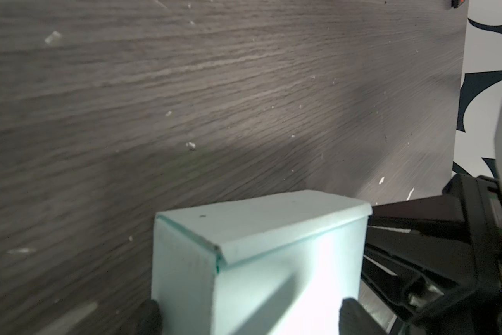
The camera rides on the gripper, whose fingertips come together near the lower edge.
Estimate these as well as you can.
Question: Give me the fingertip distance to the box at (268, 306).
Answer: about 0.014 m

